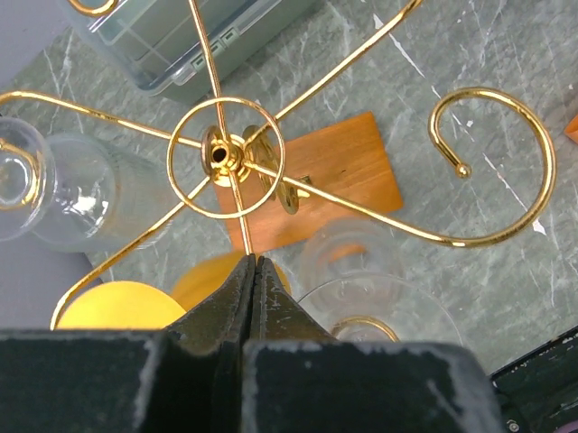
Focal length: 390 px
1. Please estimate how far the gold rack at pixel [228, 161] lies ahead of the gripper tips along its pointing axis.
About 4.9 cm.
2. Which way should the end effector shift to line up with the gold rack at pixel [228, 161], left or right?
Left.
